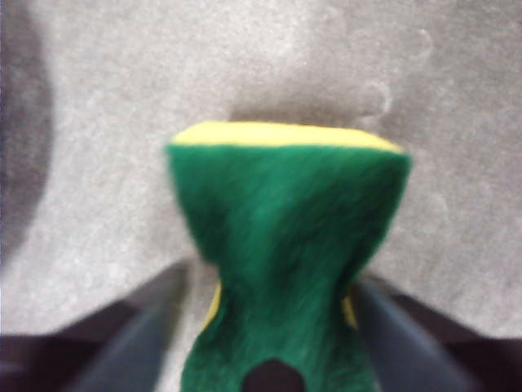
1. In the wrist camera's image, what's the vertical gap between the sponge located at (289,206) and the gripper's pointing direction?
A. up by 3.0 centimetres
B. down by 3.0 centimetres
A
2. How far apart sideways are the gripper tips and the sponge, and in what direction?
Right by 0.6 centimetres.
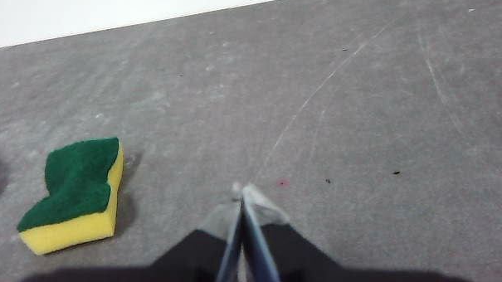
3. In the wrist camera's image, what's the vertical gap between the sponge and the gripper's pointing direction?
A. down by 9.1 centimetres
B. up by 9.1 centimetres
A
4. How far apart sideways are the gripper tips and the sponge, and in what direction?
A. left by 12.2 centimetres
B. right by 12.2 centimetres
A
